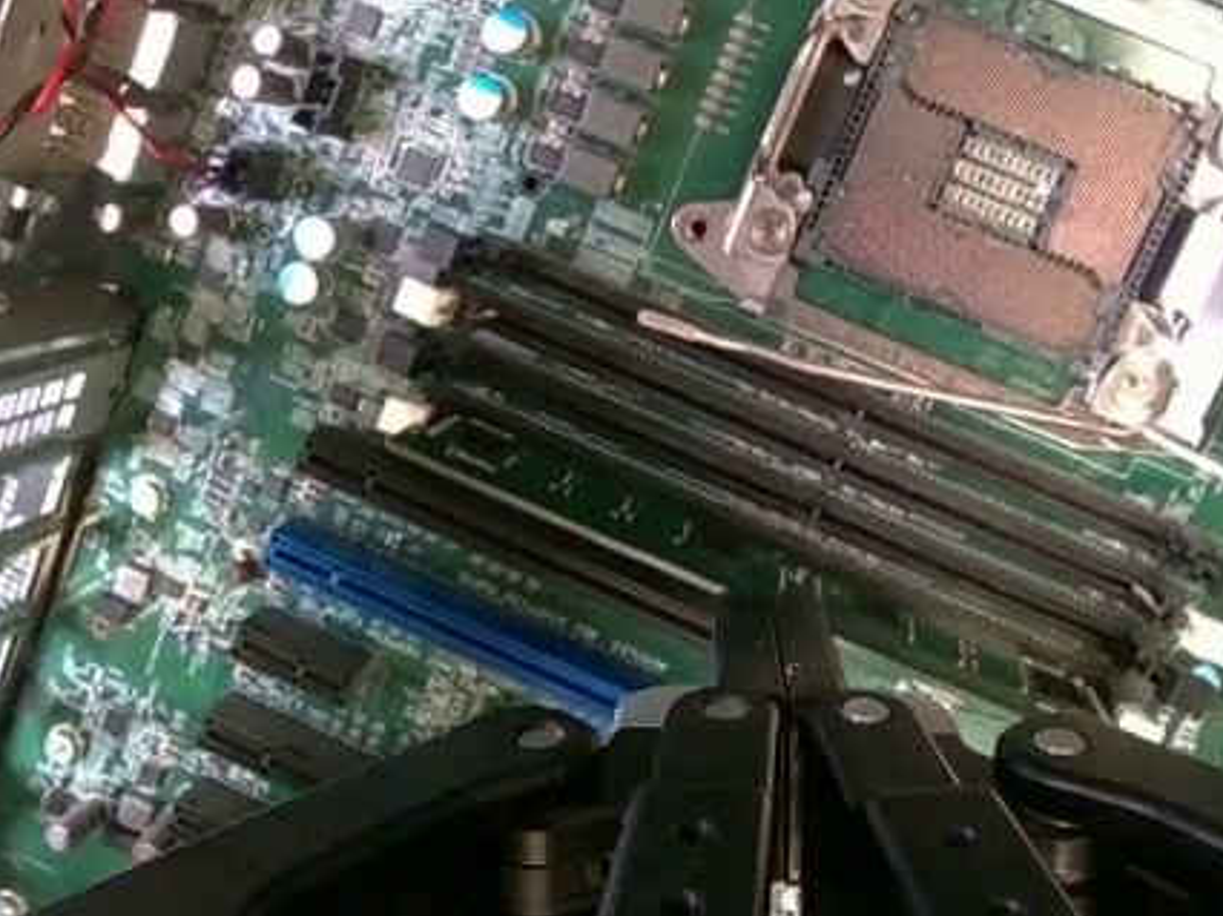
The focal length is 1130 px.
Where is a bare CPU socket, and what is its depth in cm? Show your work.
Location: (1029, 182)
Edge pixels: (850, 122), (1159, 246)
Apparent size = sqrt((1159 - 850)**2 + (246 - 122)**2) = 333 px
Actual size ~ 5.8 cm
Distance = focal length * actual size / apparent size = 1130 * 5.8 / 333 = 19.7 cm
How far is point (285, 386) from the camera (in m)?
0.223
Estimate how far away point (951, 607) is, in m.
0.210
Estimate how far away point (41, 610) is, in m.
0.234
